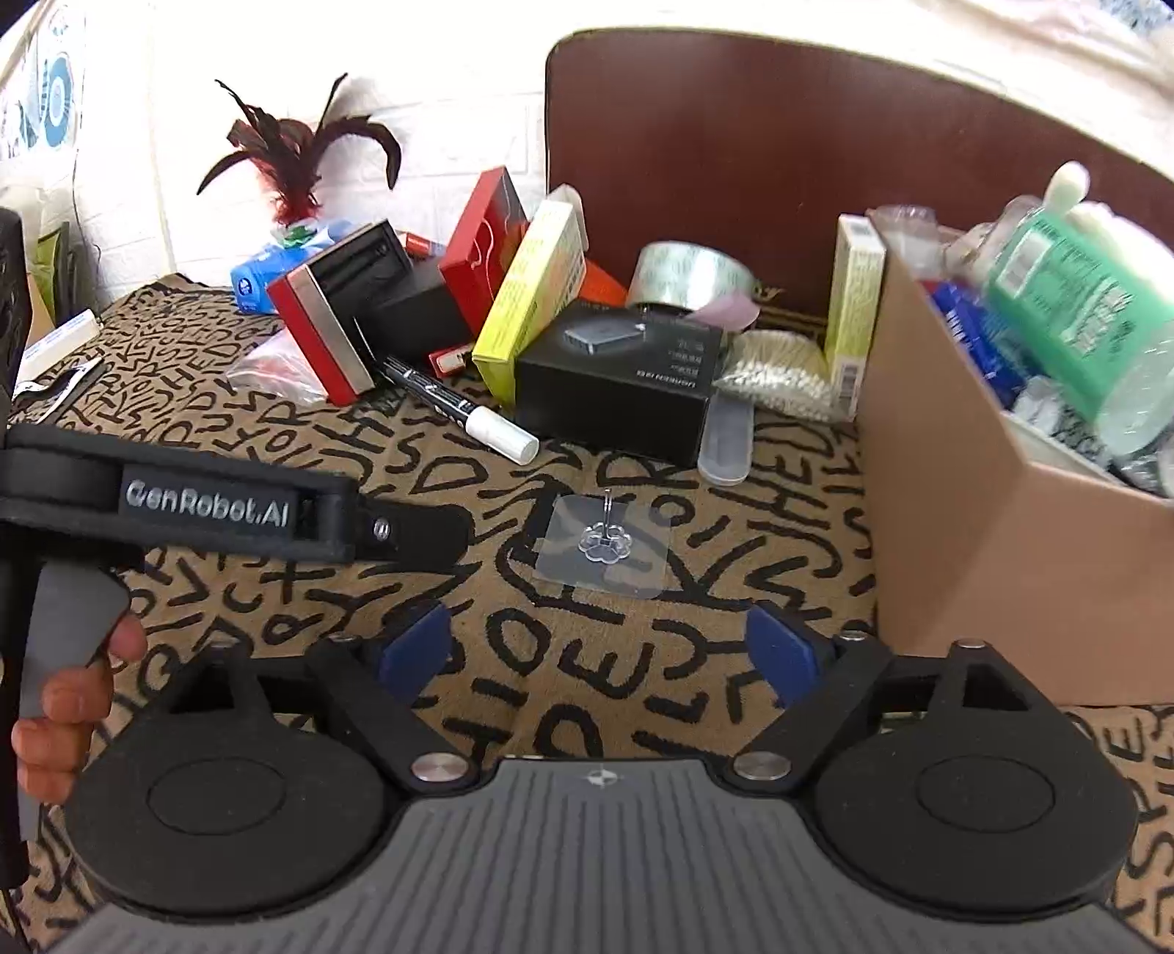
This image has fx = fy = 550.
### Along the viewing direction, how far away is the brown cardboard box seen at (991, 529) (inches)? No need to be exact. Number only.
5

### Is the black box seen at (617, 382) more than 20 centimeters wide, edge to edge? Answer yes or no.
no

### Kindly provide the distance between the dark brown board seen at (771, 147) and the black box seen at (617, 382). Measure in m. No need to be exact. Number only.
0.25

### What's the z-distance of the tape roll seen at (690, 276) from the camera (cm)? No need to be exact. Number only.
35

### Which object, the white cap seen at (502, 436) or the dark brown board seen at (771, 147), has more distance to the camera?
dark brown board

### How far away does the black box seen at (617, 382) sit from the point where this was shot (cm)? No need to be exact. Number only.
27

